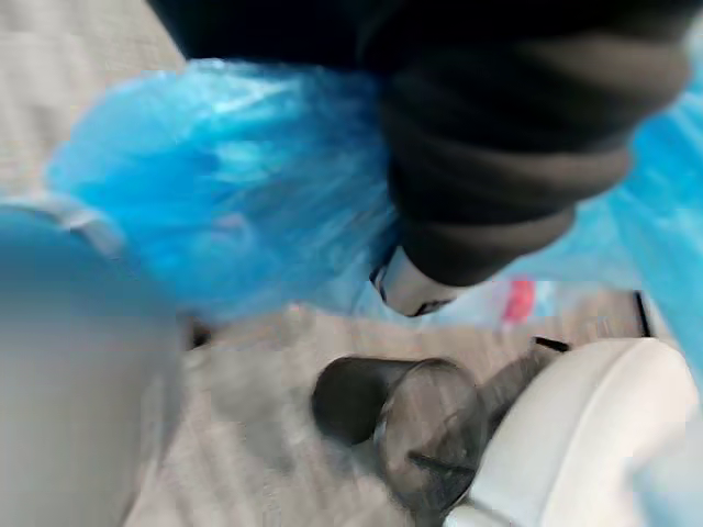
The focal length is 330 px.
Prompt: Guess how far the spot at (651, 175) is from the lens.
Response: It's 7.1 cm away.

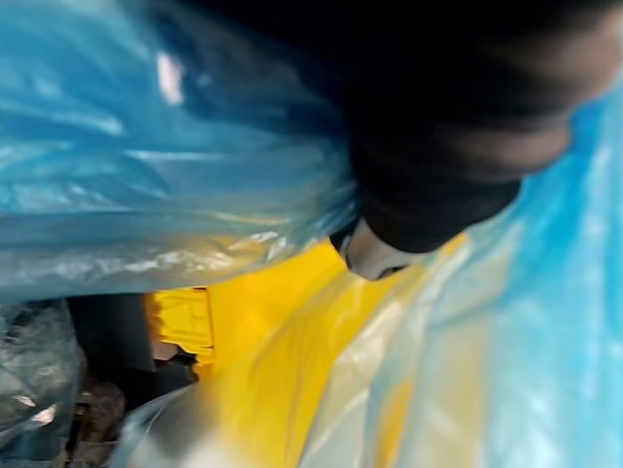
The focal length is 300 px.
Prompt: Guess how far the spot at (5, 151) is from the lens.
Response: It's 9.3 cm away.

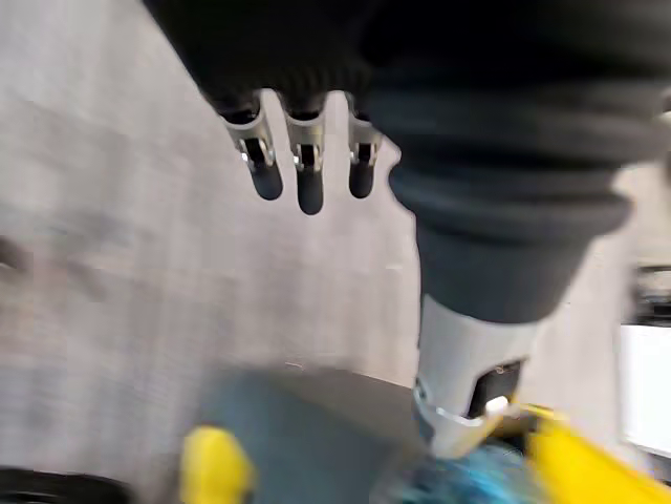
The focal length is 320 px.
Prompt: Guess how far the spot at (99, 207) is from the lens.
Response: It's 41.2 cm away.

